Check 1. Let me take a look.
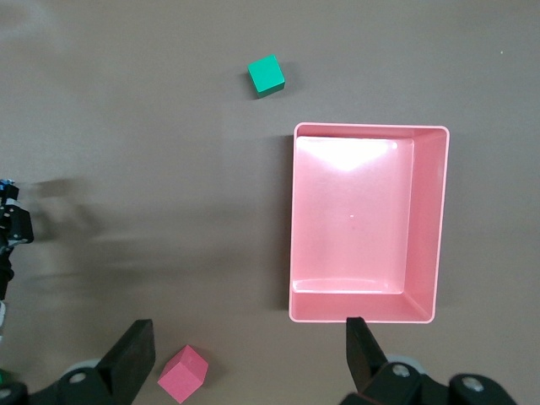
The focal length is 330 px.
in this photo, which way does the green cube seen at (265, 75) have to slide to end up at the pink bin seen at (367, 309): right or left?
right
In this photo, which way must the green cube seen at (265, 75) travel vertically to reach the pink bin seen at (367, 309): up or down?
down
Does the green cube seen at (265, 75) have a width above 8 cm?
nope
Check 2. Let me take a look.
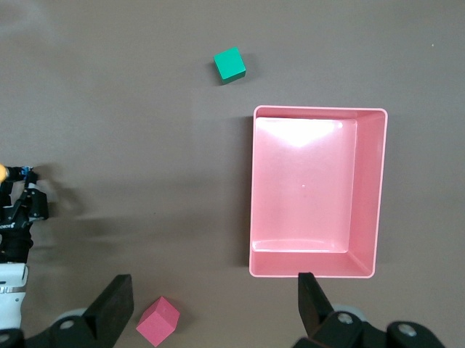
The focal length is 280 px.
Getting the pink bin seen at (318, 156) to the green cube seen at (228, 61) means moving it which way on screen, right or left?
left
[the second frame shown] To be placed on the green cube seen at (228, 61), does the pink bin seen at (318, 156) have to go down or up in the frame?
up
